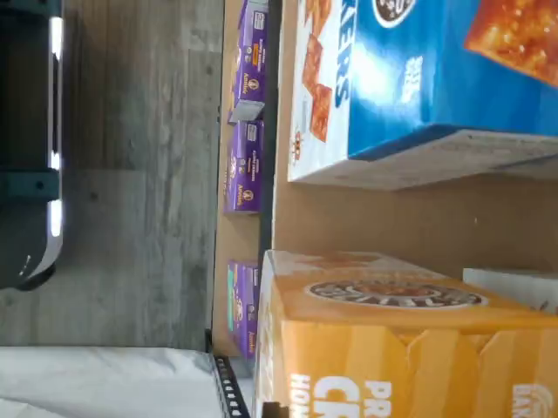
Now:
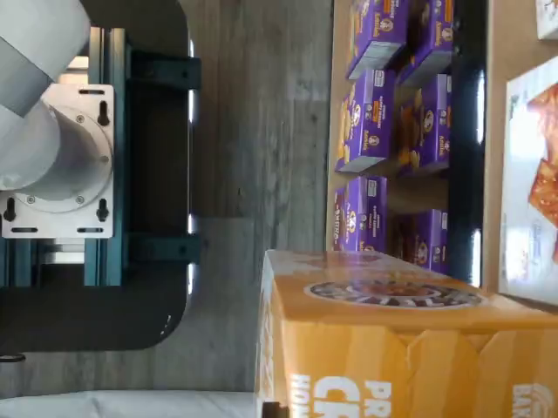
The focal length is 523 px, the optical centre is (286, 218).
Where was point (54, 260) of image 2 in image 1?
out of view
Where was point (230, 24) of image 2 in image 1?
out of view
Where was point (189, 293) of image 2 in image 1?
[54, 235]
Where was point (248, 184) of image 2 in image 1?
[140, 135]
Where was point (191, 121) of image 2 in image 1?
[57, 55]
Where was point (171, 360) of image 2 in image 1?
[56, 316]
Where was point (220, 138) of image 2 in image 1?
[109, 86]
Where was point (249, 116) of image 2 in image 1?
[141, 65]
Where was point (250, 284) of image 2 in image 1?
[142, 238]
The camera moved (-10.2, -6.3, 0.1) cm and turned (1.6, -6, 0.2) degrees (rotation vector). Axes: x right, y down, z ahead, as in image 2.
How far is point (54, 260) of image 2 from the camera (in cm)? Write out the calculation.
Same point in image 1: out of view, so can't triangulate
Depth ≈ 70.0 cm
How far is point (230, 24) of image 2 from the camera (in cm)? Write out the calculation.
Same point in image 1: out of view, so can't triangulate
Depth ≈ 109.6 cm
